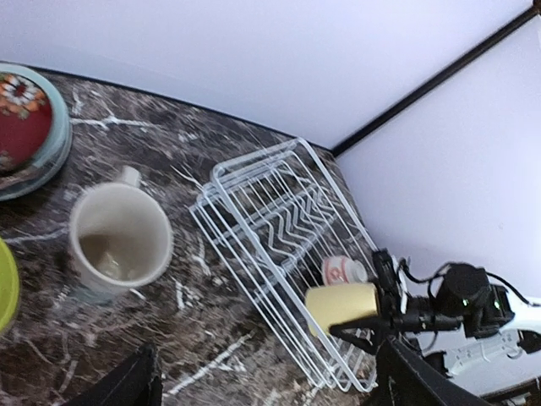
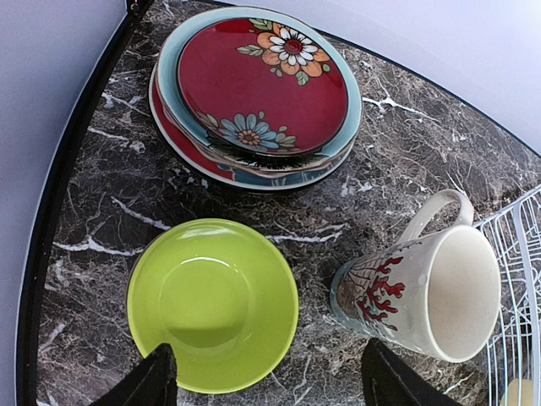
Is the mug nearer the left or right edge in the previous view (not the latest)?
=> left
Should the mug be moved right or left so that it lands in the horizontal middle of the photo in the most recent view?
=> left
